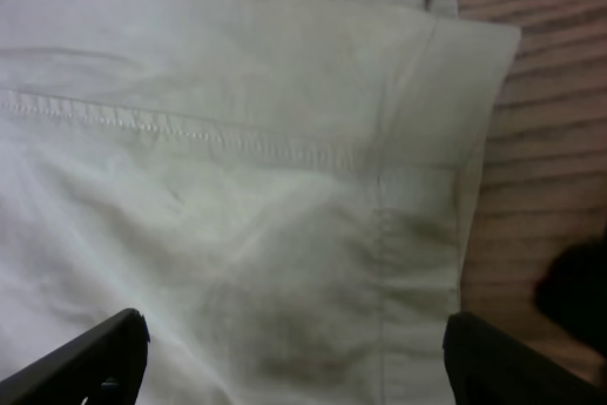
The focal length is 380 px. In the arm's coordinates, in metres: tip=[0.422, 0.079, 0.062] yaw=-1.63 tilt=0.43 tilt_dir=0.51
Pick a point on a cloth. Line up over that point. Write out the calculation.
Cloth: at (202, 146)
Where the gripper would land: (334, 262)
Gap right in the picture ≈ -0.061 m
Gap up in the picture ≈ 0.049 m
Picture right, in the arm's axes = (cos(yaw), sin(yaw)) = (cos(-1.63), sin(-1.63)) = (-0.059, -0.998)
Picture up, in the arm's axes = (-sin(yaw), cos(yaw)) = (0.998, -0.059)
Move = gap right × picture right + gap up × picture up = -0.061 × (-0.059, -0.998) + 0.049 × (0.998, -0.059) = (0.053, 0.058) m
Target = tip + move = (0.422, 0.079) + (0.053, 0.058) = (0.475, 0.137) m
Distance to move = √(0.053² + 0.058²) = 0.079 m
Lined up to begin with (within 0.02 m)? 0.079 ≥ 0.02, so no
